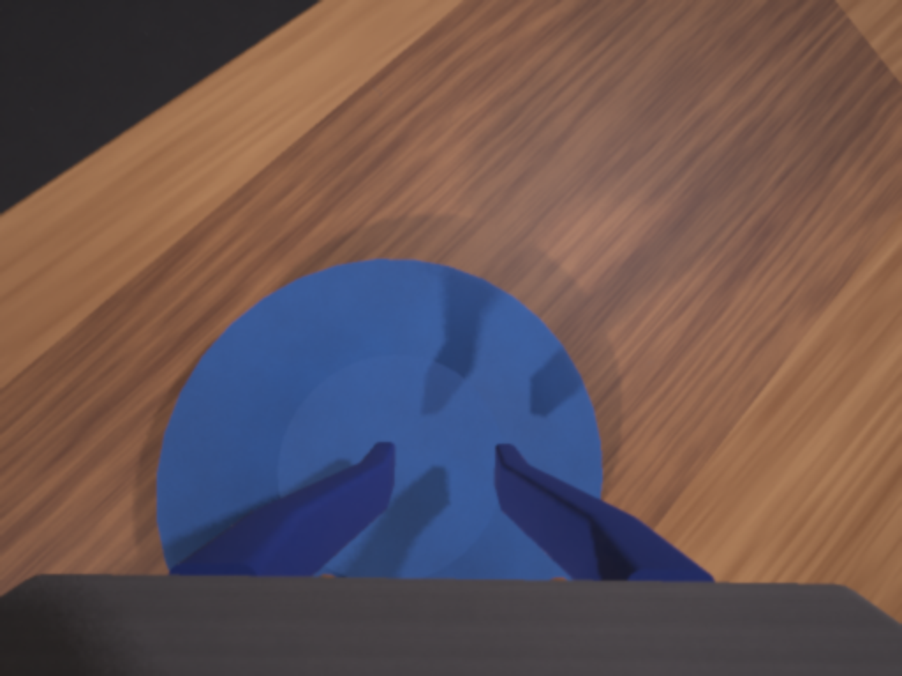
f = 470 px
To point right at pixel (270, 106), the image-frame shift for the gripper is up.
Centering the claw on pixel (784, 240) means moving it 15.4cm right and 7.9cm up.
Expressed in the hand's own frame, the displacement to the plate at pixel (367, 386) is 2.8cm left, 2.1cm up and 2.2cm forward.
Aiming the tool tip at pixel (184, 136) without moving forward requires 9.1cm left and 10.9cm up.
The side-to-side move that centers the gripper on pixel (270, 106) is 6.4cm left.
